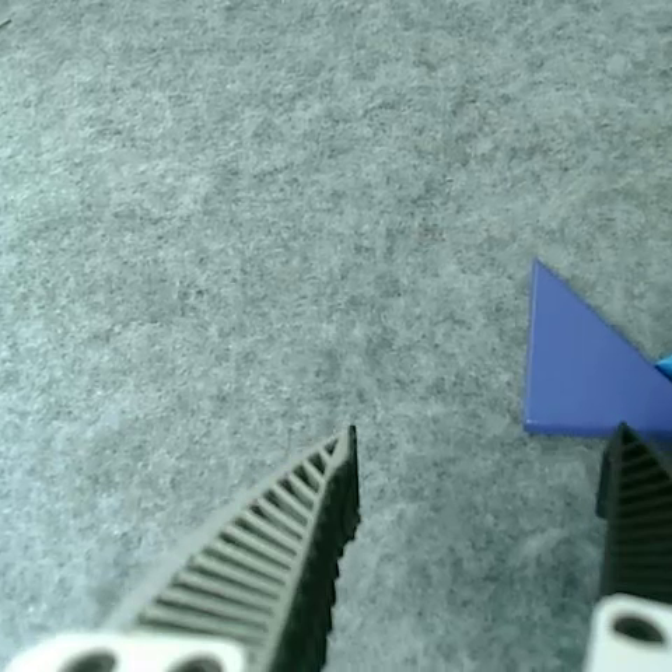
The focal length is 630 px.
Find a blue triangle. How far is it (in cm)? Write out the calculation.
Position in the image: (591, 384)
Edge pixels: (555, 433), (633, 349)
Size in the image = sqrt((633 - 555)^2 + (433 - 349)^2) = 115 px
Actual size: about 2.5 cm
Distance = focal length * actual size / size in the image = 630 * 2.5 / 115 = 13.7 cm
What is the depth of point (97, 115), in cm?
21.3
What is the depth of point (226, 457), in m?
0.162
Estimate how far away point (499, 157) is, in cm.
17.3
